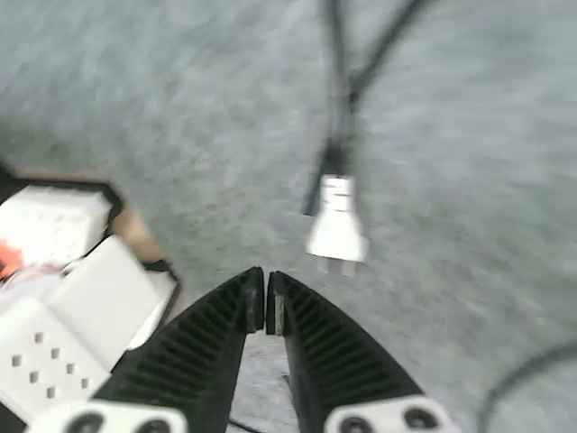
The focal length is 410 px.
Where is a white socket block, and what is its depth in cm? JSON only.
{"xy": [55, 225], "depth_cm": 20.4}
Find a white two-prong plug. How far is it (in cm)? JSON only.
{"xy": [335, 238], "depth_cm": 17.9}
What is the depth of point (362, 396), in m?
0.08
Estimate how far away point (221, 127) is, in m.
0.17
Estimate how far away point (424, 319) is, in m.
0.21
